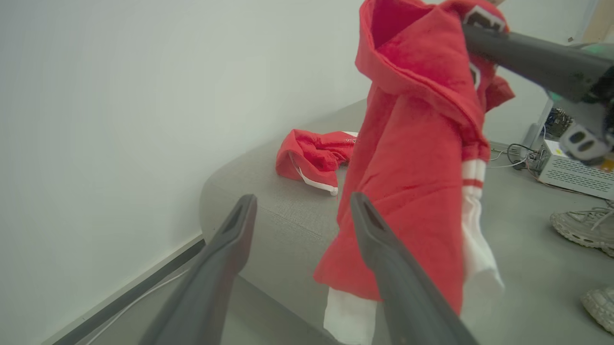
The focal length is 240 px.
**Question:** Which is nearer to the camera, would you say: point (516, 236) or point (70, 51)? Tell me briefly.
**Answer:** Looks like point (70, 51).

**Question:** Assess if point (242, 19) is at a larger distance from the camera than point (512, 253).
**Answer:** no

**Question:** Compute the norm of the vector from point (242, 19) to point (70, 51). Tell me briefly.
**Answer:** My estimate is 15.4 inches.

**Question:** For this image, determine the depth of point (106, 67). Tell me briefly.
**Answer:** Around 16.6 inches.

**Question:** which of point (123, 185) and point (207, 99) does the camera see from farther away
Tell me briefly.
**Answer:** Point (207, 99) is the more distant one.

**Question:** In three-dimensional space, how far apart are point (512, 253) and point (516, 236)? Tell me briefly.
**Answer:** They're about 4.0 inches apart.

